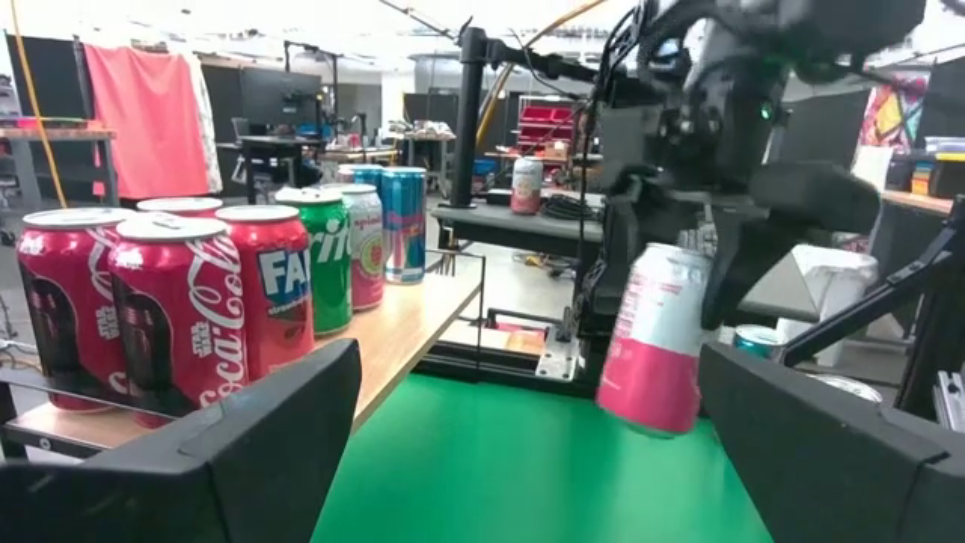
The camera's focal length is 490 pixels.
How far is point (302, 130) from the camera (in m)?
3.745
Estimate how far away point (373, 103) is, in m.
4.747
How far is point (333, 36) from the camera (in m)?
4.549
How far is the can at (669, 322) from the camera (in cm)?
31.0
